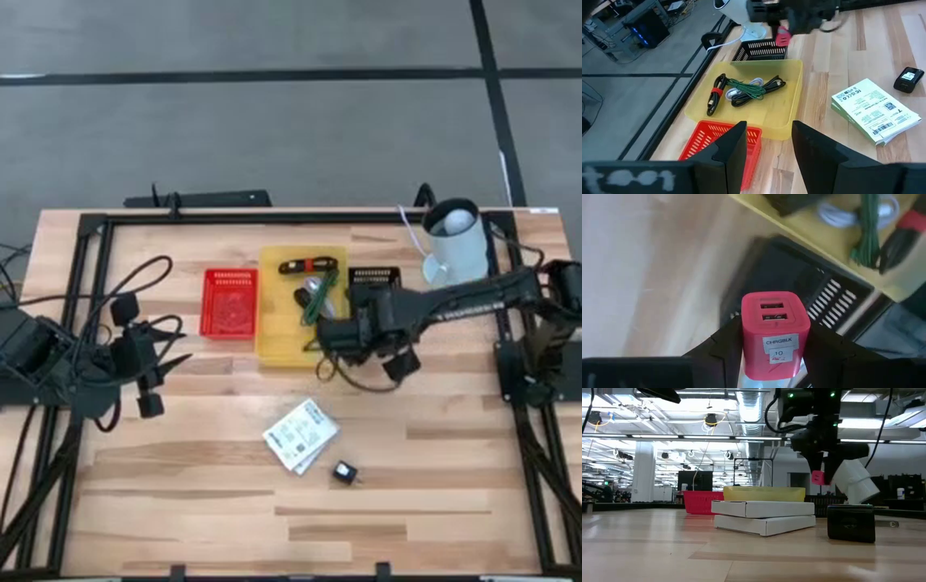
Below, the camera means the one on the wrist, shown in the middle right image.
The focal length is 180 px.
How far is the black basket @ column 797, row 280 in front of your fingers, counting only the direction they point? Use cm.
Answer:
11.3 centimeters.
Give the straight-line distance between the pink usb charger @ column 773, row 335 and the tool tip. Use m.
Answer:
0.031 meters.
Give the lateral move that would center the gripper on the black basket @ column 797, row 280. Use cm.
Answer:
Right by 4.3 centimeters.
